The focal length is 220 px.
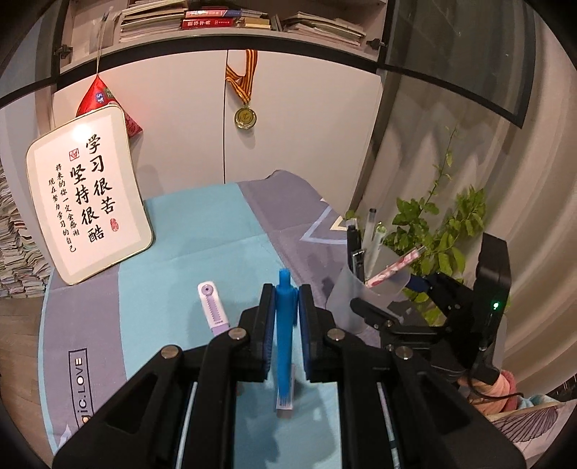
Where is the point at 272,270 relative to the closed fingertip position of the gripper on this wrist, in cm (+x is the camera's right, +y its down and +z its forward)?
(-2.4, 1.4, 18.3)

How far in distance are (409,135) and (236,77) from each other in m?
0.636

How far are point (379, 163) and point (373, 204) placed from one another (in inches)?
7.46

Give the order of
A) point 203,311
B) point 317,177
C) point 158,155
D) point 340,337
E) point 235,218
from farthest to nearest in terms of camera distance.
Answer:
point 317,177 → point 158,155 → point 235,218 → point 203,311 → point 340,337

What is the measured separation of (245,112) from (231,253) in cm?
40.8

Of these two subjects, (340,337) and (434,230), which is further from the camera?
(434,230)

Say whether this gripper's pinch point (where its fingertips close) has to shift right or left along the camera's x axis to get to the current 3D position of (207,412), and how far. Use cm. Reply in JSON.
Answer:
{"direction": "left", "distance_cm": 2.0}

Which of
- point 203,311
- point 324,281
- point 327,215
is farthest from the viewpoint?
point 327,215

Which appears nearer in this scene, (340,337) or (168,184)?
(340,337)

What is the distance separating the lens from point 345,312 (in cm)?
23.6

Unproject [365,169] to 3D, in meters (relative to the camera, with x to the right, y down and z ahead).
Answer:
(0.315, -0.277, 0.850)

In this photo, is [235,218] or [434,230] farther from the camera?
[434,230]

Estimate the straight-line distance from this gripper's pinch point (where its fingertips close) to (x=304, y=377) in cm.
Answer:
14.3

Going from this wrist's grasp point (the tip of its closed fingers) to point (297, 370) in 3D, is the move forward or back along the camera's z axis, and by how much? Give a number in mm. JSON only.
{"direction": "forward", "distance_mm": 82}

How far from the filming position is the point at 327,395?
0.191 metres

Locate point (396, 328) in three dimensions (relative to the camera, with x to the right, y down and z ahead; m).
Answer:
(0.093, 0.080, 0.164)

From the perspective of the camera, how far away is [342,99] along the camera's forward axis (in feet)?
1.972

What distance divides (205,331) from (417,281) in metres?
0.255

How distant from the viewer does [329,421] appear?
6.56 inches

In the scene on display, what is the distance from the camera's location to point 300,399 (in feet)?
0.609

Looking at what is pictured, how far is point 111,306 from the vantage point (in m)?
0.219

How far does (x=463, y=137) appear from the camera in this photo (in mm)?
465

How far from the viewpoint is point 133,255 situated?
0.288 meters

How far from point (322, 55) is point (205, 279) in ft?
2.205

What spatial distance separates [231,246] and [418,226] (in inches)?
16.85

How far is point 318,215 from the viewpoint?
16.63 inches

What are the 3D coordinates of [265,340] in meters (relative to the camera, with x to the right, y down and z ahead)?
(-0.009, 0.038, 0.074)
